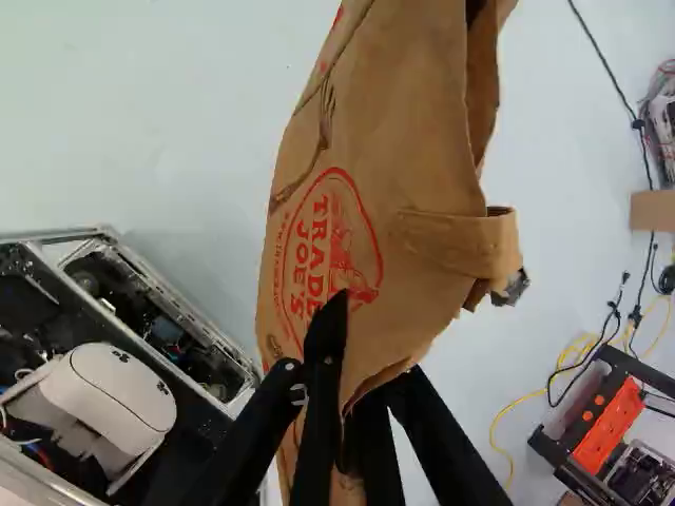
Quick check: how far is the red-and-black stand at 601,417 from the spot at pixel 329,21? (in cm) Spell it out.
Two hundred seven centimetres

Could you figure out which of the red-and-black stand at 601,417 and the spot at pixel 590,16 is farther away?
The red-and-black stand at 601,417

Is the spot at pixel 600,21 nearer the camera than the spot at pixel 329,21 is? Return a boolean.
False

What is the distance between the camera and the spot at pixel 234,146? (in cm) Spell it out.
Sixty-nine centimetres

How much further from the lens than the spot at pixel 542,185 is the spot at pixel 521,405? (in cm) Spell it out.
Seventeen centimetres

